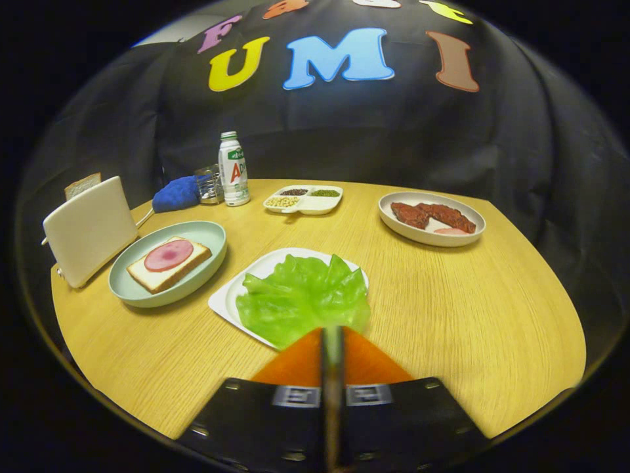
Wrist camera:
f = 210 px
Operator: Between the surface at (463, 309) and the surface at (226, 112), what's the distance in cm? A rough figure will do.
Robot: Straight line: 108 cm.
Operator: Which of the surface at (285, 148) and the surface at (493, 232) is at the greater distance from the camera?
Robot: That's the surface at (285, 148).
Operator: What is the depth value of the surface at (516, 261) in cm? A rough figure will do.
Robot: It's about 24 cm away.
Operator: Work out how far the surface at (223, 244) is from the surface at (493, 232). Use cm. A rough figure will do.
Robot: Approximately 51 cm.
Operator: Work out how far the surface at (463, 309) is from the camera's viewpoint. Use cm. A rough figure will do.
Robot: Depth: 19 cm.
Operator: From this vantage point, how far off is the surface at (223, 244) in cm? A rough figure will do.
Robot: Around 29 cm.
